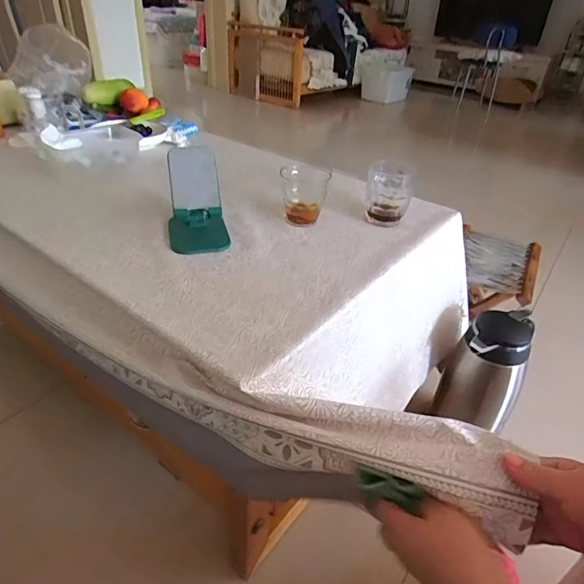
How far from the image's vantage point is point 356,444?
0.402 meters

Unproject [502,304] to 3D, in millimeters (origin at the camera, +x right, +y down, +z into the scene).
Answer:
(501, 31, 1017)

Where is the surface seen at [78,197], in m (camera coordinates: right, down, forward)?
(-0.372, -0.165, 0.752)

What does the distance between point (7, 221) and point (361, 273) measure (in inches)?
21.70

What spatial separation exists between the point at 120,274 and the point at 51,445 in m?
0.561

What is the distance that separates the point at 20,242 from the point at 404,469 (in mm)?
614

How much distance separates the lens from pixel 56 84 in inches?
42.41

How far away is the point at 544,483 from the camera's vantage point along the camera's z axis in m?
0.349

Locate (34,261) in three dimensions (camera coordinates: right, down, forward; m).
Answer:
(-0.373, -0.044, 0.626)

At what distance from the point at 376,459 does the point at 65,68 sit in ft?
3.901

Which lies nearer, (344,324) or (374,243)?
(344,324)

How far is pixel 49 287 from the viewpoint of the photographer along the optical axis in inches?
24.08

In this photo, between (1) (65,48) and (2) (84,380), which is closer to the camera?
(2) (84,380)

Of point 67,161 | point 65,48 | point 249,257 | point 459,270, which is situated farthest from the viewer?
point 65,48

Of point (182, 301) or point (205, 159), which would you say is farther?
point (205, 159)

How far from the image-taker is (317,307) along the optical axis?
0.527 meters

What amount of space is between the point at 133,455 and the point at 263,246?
0.657 metres

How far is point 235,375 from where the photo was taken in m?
0.430

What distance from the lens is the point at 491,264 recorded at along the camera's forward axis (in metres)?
1.044

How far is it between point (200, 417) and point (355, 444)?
201 millimetres

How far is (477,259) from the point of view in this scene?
3.443ft

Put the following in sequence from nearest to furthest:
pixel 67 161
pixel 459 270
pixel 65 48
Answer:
pixel 67 161 → pixel 459 270 → pixel 65 48

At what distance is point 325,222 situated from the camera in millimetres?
734
